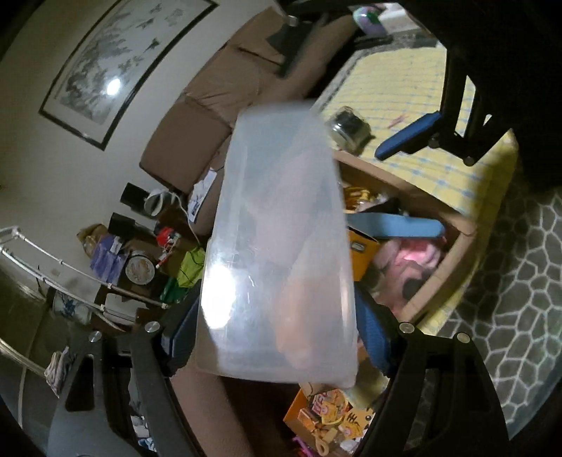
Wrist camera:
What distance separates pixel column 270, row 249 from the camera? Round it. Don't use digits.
four inches
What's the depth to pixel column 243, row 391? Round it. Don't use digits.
twenty-four inches
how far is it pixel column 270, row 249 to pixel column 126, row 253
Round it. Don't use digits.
sixty-six inches
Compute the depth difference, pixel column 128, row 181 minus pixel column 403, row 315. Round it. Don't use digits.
fifty-three inches
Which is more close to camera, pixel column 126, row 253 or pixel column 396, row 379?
pixel column 396, row 379
